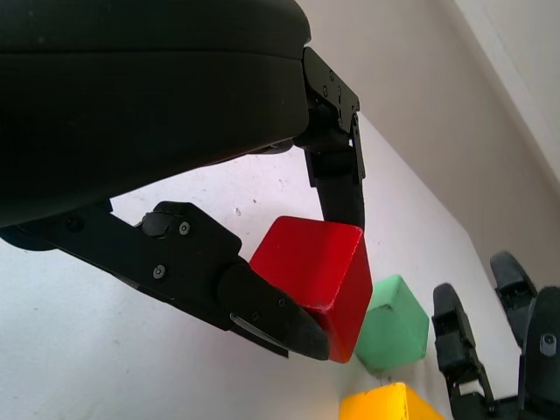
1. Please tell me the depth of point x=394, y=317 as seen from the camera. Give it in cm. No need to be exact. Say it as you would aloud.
Nineteen centimetres.
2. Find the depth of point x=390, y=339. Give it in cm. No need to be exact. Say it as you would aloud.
Twenty centimetres.
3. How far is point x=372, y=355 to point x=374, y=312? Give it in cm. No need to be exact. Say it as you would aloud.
Three centimetres.
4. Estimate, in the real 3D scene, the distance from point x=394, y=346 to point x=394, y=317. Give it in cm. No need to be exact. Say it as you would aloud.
Two centimetres.
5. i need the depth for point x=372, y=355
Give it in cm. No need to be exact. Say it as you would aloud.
Twenty-one centimetres.
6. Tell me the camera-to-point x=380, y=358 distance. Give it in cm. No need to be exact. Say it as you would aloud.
Twenty-one centimetres.
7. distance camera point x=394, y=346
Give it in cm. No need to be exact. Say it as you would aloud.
Twenty centimetres.
